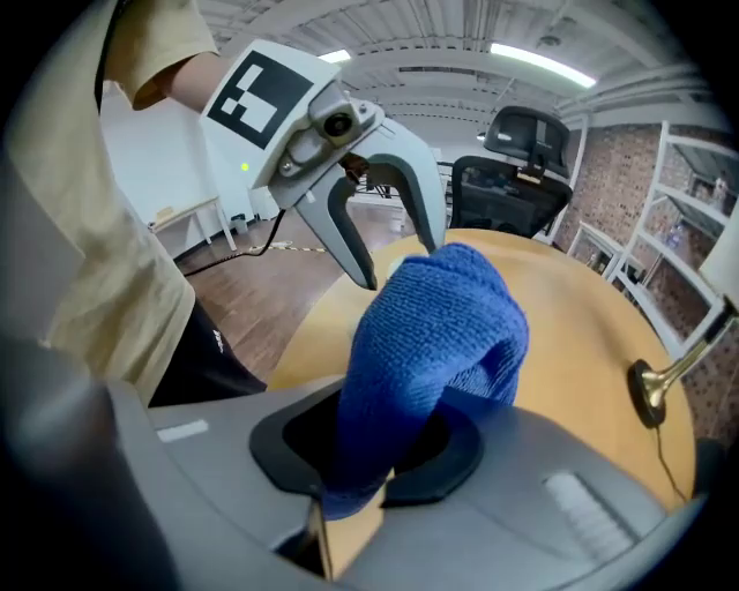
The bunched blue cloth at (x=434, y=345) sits fifty-eight millimetres from the camera.
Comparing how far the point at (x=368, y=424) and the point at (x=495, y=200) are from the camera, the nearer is the point at (x=368, y=424).
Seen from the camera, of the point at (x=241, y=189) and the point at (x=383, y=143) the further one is the point at (x=241, y=189).
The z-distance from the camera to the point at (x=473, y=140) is two thousand nine hundred twenty-six millimetres.
